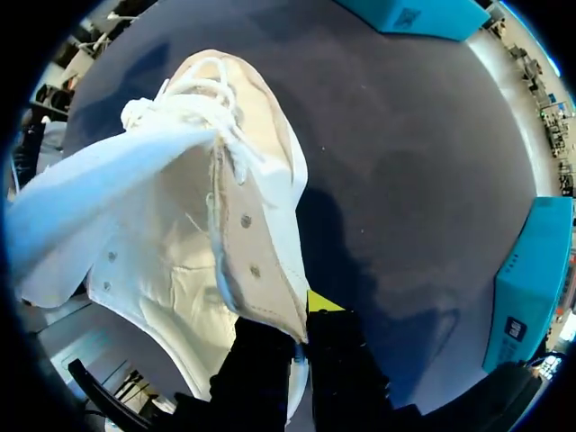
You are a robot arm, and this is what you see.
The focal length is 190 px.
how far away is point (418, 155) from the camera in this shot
About 15.7 cm.

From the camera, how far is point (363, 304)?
About 16.6 cm.

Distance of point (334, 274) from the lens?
About 16.3 cm.

